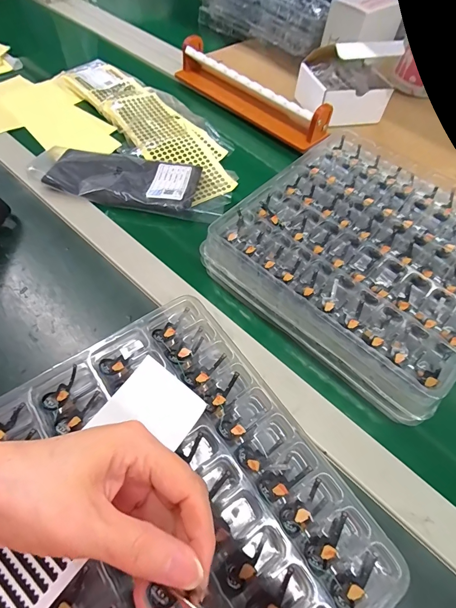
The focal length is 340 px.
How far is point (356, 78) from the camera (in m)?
0.491
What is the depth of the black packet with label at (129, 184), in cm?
45.3
